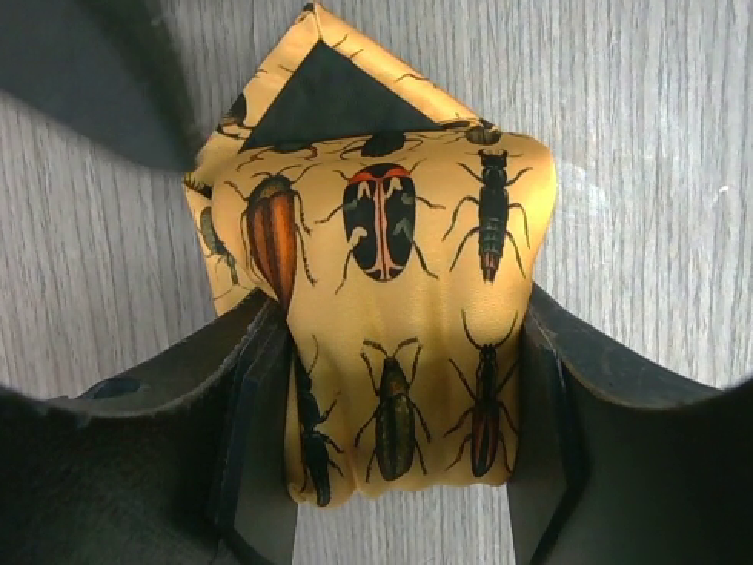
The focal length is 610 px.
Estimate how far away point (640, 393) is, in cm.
6.9
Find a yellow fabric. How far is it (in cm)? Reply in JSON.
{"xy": [283, 218], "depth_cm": 10.5}
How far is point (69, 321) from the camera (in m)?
0.16
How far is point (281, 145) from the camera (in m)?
0.14
